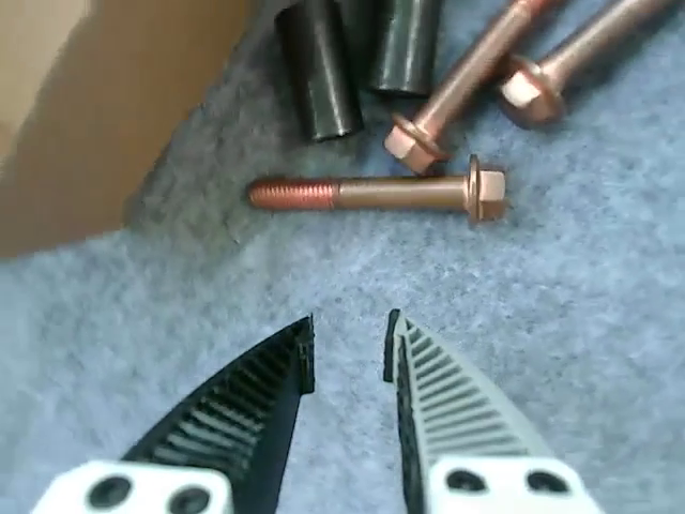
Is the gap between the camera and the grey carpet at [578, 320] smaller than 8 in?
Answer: Yes.
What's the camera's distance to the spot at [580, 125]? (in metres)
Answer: 0.138 m.
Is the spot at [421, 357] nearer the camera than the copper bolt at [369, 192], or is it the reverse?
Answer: The spot at [421, 357].
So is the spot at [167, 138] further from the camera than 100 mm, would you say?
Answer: Yes.
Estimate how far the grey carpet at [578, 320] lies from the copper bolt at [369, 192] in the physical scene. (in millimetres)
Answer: 76 mm.
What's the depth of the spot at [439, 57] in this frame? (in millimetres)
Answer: 143 mm.
